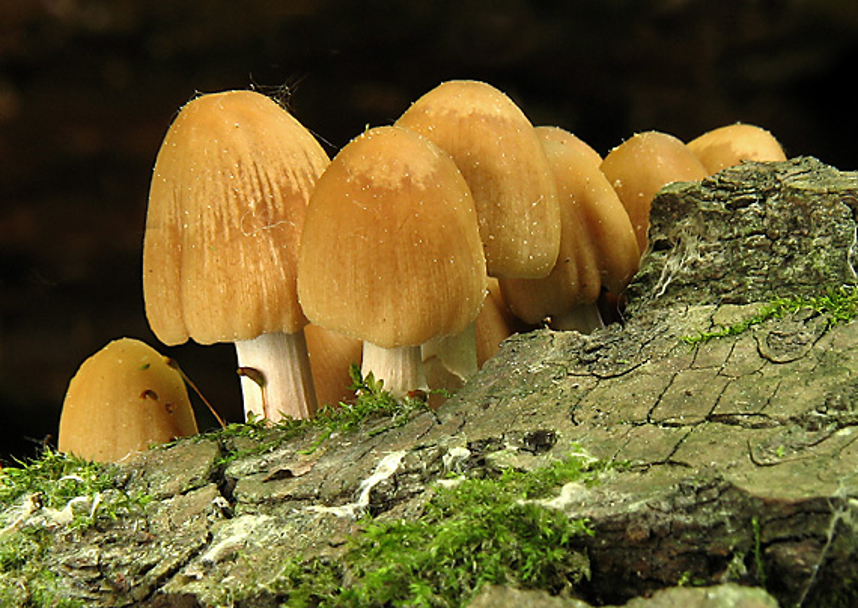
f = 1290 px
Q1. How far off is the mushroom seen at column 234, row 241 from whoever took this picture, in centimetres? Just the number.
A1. 17.3

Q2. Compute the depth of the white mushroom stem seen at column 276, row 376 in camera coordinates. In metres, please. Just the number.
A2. 0.186

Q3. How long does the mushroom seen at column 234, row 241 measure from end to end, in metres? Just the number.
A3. 0.044

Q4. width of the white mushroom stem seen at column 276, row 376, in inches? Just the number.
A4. 0.4

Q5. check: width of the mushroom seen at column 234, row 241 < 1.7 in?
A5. yes

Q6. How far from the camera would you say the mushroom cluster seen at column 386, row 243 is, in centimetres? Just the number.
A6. 16.3

